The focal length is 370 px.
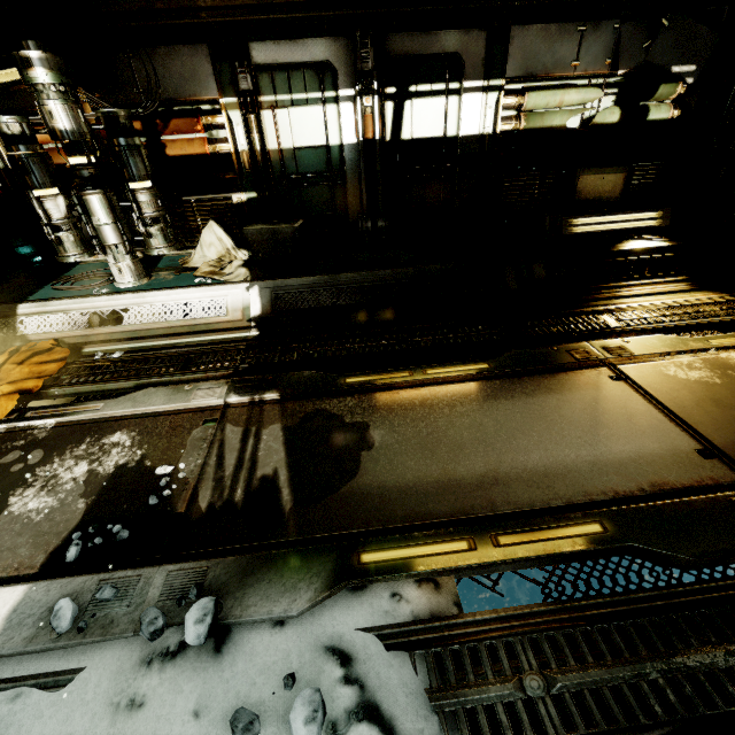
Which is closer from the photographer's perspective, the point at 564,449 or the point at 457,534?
the point at 457,534

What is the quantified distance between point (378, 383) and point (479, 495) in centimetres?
138

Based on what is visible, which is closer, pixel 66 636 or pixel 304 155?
pixel 66 636

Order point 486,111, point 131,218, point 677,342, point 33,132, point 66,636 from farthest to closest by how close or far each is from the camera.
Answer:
point 486,111
point 131,218
point 33,132
point 677,342
point 66,636

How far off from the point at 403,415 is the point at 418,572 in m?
1.31

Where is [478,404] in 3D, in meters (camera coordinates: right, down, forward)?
(0.93, 0.31, 3.10)

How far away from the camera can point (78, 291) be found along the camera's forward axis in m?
4.84

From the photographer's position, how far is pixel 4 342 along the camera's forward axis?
4.48 metres

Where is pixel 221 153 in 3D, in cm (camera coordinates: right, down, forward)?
(-222, -324, 557)

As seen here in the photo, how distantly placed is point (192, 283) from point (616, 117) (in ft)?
22.4

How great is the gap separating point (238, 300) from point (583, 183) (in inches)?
205

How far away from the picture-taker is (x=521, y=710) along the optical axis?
1.47 meters

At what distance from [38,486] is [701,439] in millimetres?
4759

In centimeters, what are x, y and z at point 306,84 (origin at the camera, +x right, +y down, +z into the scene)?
(-86, -397, 516)

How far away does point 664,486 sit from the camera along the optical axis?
7.61ft

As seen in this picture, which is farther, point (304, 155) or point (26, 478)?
point (304, 155)

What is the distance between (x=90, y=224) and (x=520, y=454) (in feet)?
17.5

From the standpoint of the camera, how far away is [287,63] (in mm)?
5016

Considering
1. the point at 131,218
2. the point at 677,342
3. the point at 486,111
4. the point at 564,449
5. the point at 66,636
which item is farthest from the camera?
the point at 486,111

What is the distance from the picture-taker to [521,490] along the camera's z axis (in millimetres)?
2355

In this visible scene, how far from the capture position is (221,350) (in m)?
4.10

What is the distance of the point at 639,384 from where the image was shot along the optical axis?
126 inches

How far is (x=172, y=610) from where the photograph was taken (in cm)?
184
